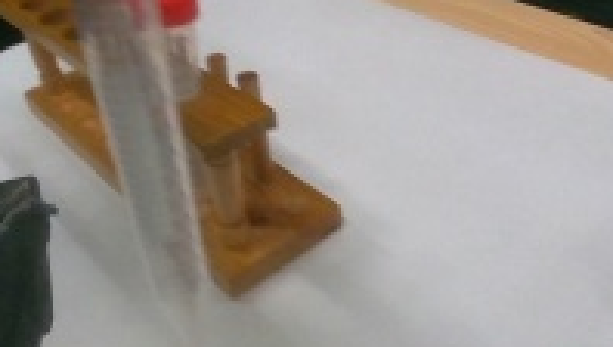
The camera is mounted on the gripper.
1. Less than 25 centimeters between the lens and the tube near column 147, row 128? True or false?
true
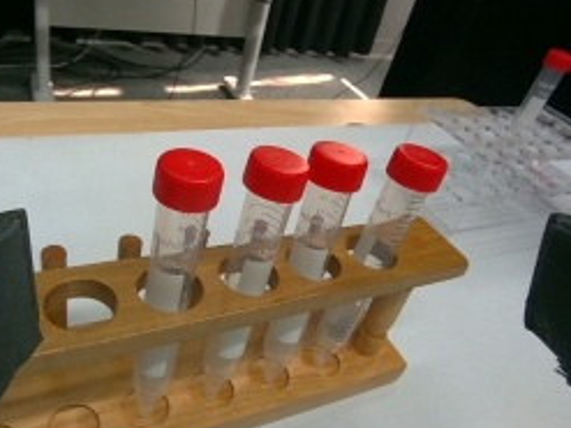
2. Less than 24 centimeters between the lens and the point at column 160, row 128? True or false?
false
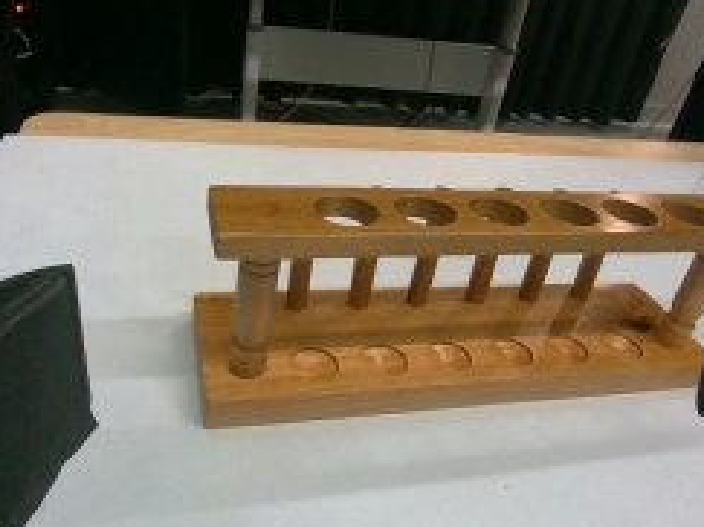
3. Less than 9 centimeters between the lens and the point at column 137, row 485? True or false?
false
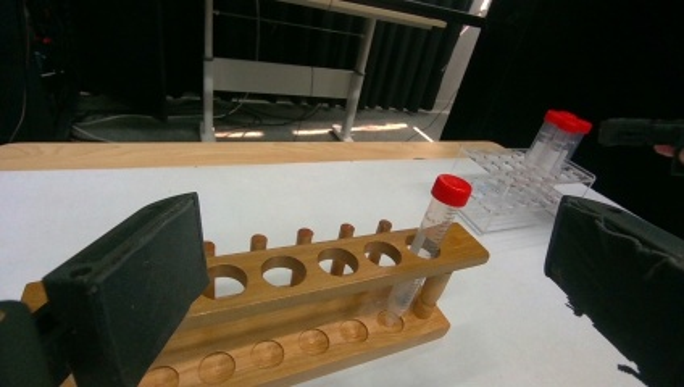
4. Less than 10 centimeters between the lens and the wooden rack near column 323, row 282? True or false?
false
